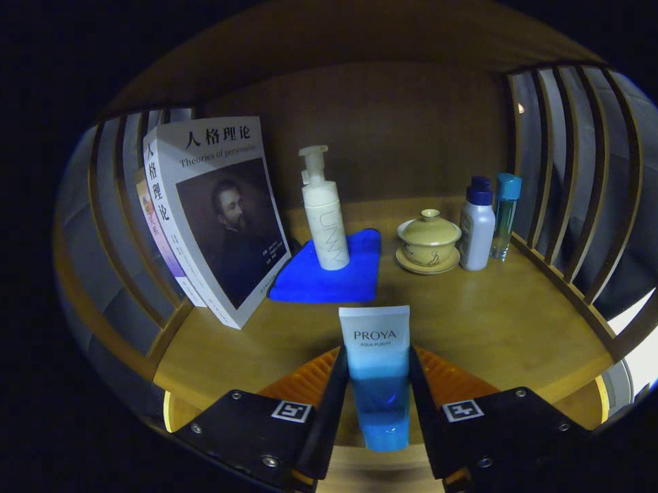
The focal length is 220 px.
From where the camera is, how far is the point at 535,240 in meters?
0.230

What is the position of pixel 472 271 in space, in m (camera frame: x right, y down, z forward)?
(0.192, 0.038, 0.257)

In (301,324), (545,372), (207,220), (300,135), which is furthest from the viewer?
(300,135)

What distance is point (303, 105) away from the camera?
287mm

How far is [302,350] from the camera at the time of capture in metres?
0.204

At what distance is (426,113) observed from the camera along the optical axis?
10.34 inches

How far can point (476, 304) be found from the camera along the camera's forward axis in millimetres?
204

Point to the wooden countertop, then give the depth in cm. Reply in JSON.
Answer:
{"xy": [493, 321], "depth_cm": 17.4}

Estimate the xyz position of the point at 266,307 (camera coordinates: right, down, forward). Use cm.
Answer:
(-8.4, 8.8, 27.6)

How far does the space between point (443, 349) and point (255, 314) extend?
22.3cm

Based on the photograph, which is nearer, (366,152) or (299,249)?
(366,152)

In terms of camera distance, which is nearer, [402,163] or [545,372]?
[545,372]

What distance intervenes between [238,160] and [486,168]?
0.376 metres

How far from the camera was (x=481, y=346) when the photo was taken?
153 millimetres

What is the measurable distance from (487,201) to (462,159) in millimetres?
135

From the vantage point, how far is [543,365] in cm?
10.1

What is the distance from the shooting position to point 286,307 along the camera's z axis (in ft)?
0.882

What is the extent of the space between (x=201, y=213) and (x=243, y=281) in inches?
4.21
